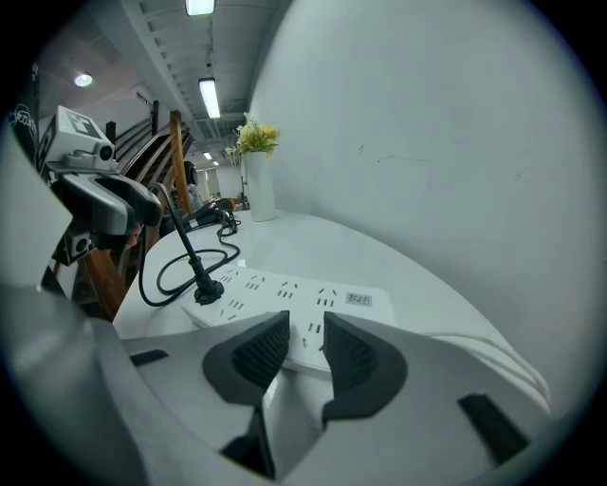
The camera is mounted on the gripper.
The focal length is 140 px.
Input: For the point at <401, 283> and the point at <285, 135>, which is farther from the camera? Tell me briefly.
Output: The point at <285, 135> is further.
Input: Of the two, the point at <188, 137> and the point at <218, 153>, which one is farther back? Tell me briefly.
Output: The more distant is the point at <218, 153>.
Input: What's the depth of the point at <285, 241> in this frame? Roughly is fine. Tell me briefly.
Output: Estimated at 14 in.
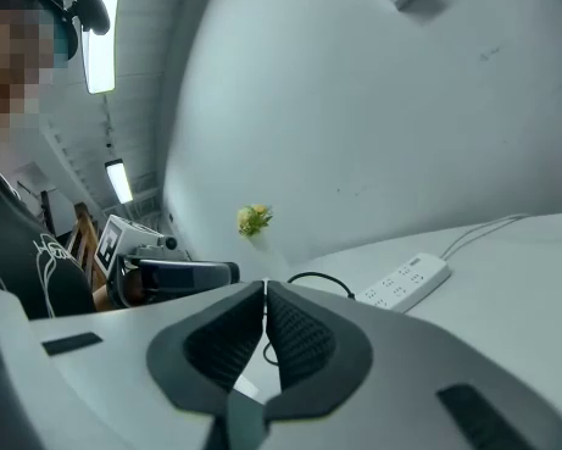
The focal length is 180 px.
Input: For the point at <184, 81> and the point at <407, 112>, which is farther from the camera? Tell me briefly.
Output: The point at <184, 81> is further.
Input: Of the two, the point at <323, 79> and the point at <100, 168>, which one is farther back? Tell me briefly.
Output: The more distant is the point at <100, 168>.
Input: What's the depth of the point at <179, 67> in this frame? Roughly is fine. Tell me briefly.
Output: Estimated at 37 in.
